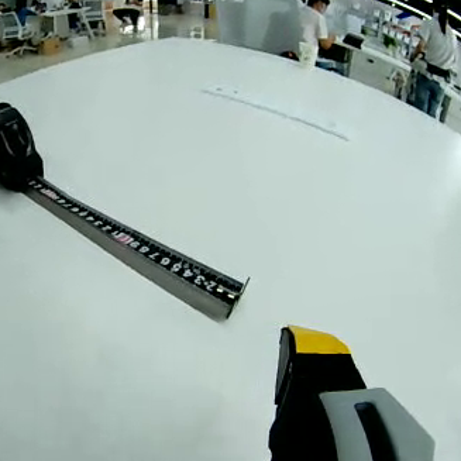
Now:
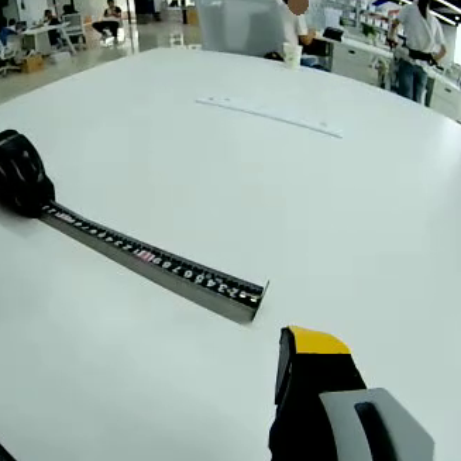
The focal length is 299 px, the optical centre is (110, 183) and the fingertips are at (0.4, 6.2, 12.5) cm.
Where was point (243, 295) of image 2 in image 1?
[220, 289]
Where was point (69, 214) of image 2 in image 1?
[54, 191]
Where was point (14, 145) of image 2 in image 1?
[5, 118]
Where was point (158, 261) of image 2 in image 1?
[136, 245]
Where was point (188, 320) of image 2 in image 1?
[159, 310]
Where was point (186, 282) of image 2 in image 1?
[162, 270]
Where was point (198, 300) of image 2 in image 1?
[172, 290]
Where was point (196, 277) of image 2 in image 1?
[173, 265]
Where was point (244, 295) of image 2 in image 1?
[222, 289]
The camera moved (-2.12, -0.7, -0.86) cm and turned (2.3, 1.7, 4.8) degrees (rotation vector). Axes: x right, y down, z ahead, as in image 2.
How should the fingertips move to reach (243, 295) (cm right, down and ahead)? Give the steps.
Same point in image 1: (220, 289)
Lens distortion: too large to triangulate
Depth ≈ 19.0 cm
Right of the camera ≈ 9.6 cm
Down from the camera ≈ 8.1 cm
From the fingertips = (right, down, depth) - fingertips = (9.6, 8.1, 19.0) - (0.4, 6.2, 12.5) = (9.2, 1.9, 6.5) cm
Would closing now pinch that exact spot? no
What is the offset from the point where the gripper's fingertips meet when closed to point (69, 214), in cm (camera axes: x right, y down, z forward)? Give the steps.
Same point in image 1: (54, 191)
Lens distortion: small
With the camera's turn undone = (54, 191) rotated by (-2.3, -1.7, -4.8) degrees = (46, 208)
Disparity in x = 46 - 69 = -23 px
Pixels from centre = 46 - 110 = -64 px
Depth = (focal length * move right - pixels from centre * move ahead) / disparity = (299 * (-2.12) - (-64) * (-0.86)) / (-23) = (-633.88 - 55.04) / (-23) = -688.92 / (-23) = 30.0 cm
Right of the camera = (x - centre x) * depth / focal length = (69 - 110) * 30.0 / 299 = -4.1 cm
Down from the camera = (y - centre y) * depth / focal length = (214 - 183) * 30.0 / 299 = 3.1 cm
From the fingertips = (right, down, depth) - fingertips = (-4.1, 3.1, 30.0) - (0.4, 6.2, 12.5) = (-4.5, -3.1, 17.5) cm
Would closing now pinch that exact spot? no
